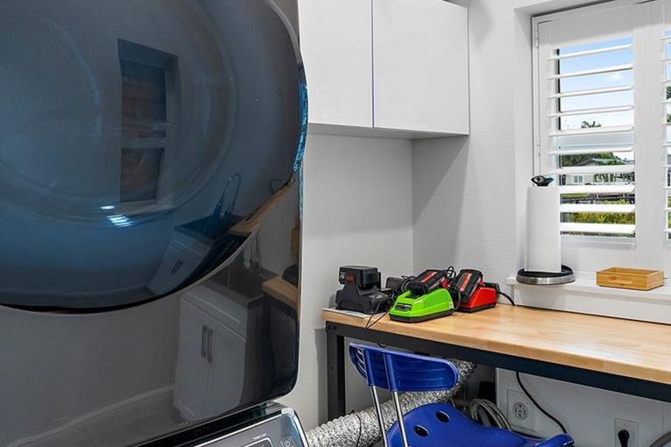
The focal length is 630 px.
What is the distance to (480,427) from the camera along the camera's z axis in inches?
78.1

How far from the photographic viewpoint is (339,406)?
7.56ft

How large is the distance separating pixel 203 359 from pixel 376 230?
1.87m

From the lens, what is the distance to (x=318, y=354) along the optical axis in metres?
2.39

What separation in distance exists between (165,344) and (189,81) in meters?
0.29

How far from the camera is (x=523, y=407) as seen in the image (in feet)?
7.78

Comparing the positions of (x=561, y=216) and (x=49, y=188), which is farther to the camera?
(x=561, y=216)

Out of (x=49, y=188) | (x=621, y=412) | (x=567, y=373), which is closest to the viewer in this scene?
(x=49, y=188)

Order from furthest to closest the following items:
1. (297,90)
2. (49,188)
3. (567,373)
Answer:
(567,373)
(297,90)
(49,188)

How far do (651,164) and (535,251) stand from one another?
20.5 inches

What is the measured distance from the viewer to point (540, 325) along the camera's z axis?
1959 millimetres

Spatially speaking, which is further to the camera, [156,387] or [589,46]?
[589,46]

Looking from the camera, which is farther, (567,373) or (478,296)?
(478,296)

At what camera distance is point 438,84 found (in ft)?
7.66

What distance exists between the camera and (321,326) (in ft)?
7.84

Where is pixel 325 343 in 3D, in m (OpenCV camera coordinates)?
(-0.02, 0.43, 2.40)

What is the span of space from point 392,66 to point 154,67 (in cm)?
155

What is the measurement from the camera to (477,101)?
95.7 inches

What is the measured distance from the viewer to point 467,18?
2.45 metres

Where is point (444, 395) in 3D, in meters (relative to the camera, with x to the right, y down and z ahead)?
(0.39, 0.59, 2.20)

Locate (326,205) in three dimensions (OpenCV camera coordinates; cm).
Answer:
(-2, -7, 242)

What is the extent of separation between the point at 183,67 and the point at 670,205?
180cm

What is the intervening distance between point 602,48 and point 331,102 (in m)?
1.04
